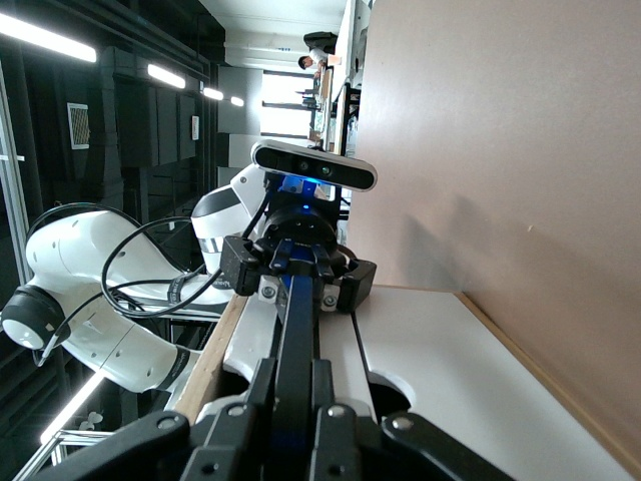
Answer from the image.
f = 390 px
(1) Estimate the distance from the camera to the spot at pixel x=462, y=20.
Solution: The camera is 0.418 m from the spot at pixel x=462, y=20.
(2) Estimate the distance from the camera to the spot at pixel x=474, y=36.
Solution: The camera is 0.382 m from the spot at pixel x=474, y=36.
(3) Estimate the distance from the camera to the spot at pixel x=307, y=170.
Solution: The camera is 0.294 m from the spot at pixel x=307, y=170.
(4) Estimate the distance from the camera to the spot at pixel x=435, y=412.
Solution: The camera is 0.179 m from the spot at pixel x=435, y=412.
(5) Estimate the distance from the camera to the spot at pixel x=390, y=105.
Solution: The camera is 0.773 m from the spot at pixel x=390, y=105.
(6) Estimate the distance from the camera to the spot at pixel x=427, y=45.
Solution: The camera is 0.540 m from the spot at pixel x=427, y=45.
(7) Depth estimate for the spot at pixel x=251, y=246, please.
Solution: I'd estimate 0.280 m.
